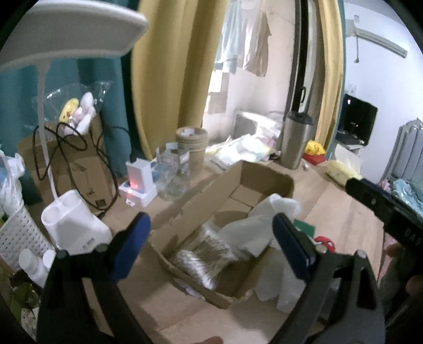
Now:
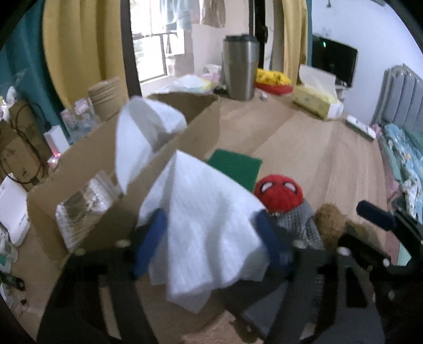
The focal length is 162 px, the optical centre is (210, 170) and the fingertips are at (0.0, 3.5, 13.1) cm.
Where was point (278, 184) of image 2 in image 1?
[325, 242]
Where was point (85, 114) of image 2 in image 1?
[186, 164]
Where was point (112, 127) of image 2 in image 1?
[220, 185]
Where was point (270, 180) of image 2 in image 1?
[320, 240]
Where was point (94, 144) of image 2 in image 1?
[204, 198]
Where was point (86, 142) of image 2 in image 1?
[200, 196]
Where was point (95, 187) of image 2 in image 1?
[217, 238]
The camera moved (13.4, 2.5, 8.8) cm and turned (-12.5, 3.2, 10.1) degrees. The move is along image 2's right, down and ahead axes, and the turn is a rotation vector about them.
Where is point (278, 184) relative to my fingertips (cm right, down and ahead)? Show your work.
In image 1: (325, 242)
Lens distortion: too large to triangulate
Depth by eye ≈ 14.9 cm
Right of the camera ≈ 6.7 cm
Down from the camera ≈ 1.3 cm
From the fingertips = (right, down, depth) − fingertips = (6.7, 1.3, 14.9) − (0.0, 3.5, 13.1) = (6.7, -2.2, 1.8) cm
Between the fingers? no
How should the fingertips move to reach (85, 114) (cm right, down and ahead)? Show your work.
In image 1: (186, 164)
Lens distortion: too large to triangulate
Depth by eye ≈ 19.1 cm
Right of the camera ≈ -19.9 cm
Down from the camera ≈ -8.9 cm
From the fingertips = (right, down, depth) − fingertips = (-19.9, -8.9, 19.1) − (0.0, 3.5, 13.1) = (-19.9, -12.4, 6.0) cm
Between the fingers? no
